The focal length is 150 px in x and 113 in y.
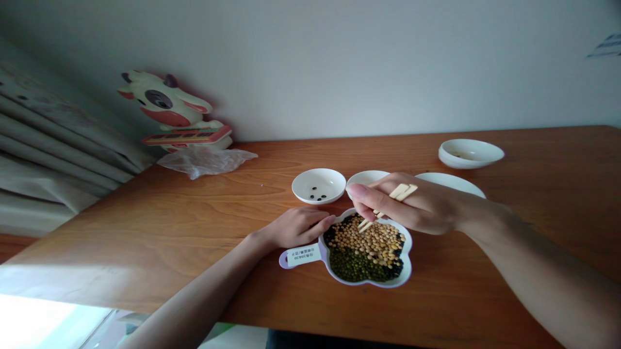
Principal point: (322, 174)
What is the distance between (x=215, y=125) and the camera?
51.1 centimetres

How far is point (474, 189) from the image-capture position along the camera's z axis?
0.269 meters

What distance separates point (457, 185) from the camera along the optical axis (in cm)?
27.9

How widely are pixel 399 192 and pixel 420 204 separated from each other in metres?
0.025

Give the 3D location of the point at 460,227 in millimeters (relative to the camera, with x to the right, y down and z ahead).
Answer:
(123, 62, 134)

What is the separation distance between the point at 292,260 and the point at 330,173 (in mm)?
215

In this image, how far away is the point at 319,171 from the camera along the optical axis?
0.342 m

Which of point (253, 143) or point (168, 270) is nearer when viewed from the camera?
point (168, 270)

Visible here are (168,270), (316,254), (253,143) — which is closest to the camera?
(316,254)

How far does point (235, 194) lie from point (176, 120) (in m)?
0.385

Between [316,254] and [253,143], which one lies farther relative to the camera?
[253,143]

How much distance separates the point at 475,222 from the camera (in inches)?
5.03

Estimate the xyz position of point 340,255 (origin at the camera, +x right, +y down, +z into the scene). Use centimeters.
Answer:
(3.0, 17.0, 24.0)

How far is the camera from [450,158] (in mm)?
364

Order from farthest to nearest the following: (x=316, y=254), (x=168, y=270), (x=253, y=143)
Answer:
(x=253, y=143) → (x=168, y=270) → (x=316, y=254)

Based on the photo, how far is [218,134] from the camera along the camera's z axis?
494mm

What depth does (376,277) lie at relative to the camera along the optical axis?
0.213m

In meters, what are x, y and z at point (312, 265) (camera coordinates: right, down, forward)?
(-0.016, 0.196, 0.245)

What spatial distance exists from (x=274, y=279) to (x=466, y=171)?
0.514m

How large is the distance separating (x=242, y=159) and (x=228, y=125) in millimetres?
190

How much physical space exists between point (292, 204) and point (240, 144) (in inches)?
17.55

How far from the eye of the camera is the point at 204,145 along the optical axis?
50.6cm
